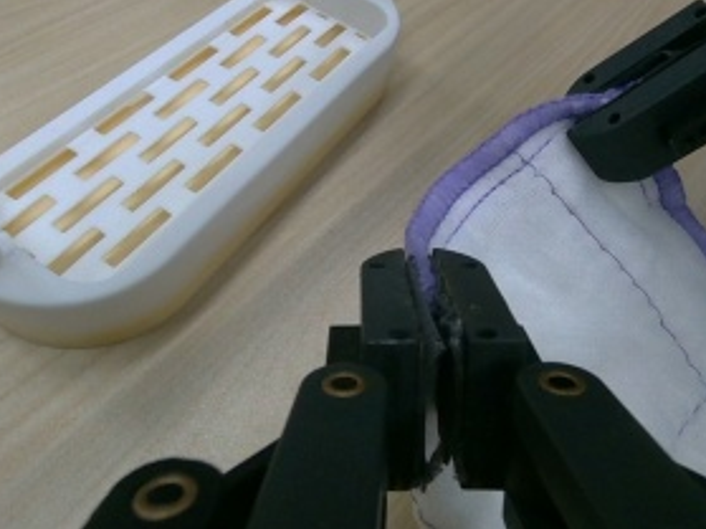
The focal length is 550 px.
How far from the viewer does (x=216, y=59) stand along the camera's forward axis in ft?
0.622

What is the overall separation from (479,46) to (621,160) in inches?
5.19

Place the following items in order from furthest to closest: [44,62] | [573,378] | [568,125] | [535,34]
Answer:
[535,34]
[44,62]
[568,125]
[573,378]

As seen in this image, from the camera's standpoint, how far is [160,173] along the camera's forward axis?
0.162m

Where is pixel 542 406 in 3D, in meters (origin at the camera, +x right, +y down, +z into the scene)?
(0.022, 0.016, 0.063)

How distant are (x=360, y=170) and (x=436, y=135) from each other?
3.5 cm

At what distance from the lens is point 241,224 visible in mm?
156

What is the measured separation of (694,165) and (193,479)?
22.3 centimetres

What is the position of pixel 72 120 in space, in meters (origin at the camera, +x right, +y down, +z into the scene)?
(-0.084, -0.043, 0.165)

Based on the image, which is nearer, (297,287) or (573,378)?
(573,378)

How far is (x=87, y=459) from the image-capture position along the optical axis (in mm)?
131

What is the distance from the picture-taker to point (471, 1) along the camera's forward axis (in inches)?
9.81

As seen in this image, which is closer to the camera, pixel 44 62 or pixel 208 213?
pixel 208 213

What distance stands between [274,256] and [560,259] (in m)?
0.084

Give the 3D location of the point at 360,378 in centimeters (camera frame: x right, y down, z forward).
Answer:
(0.1, 1.5, 7.0)

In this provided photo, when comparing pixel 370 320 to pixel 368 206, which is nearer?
pixel 370 320

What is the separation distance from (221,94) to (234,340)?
8.5 cm

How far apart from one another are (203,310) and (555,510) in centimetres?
11.3

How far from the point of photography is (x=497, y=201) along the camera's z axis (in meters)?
0.116

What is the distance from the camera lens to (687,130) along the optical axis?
0.404 ft

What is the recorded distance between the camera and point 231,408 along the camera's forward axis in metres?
0.141

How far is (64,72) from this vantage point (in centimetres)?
19.3

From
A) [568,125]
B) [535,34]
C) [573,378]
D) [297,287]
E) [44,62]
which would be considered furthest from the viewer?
[535,34]
